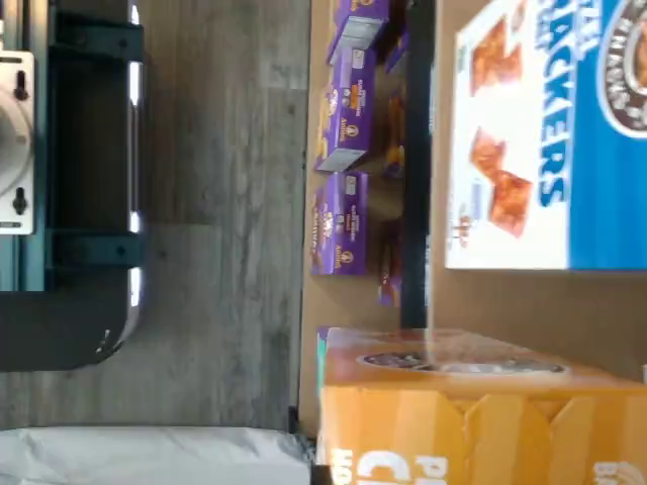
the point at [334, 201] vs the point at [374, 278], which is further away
the point at [374, 278]
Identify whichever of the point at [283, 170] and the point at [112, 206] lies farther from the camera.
the point at [283, 170]
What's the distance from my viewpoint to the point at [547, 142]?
252 mm
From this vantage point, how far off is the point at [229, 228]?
1063 mm
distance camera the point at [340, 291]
1019 mm
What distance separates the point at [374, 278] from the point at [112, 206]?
465 mm
